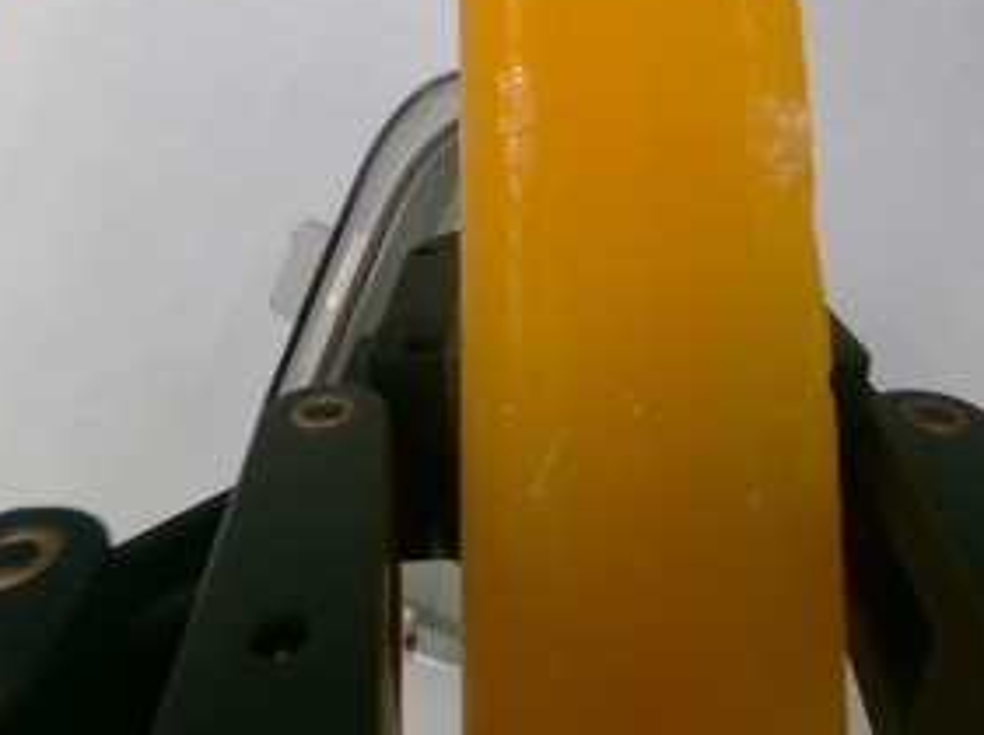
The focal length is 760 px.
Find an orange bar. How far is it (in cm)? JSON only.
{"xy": [656, 614], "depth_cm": 6.8}
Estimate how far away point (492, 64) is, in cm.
7.5
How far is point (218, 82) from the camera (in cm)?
23.6
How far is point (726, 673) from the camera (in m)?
0.068
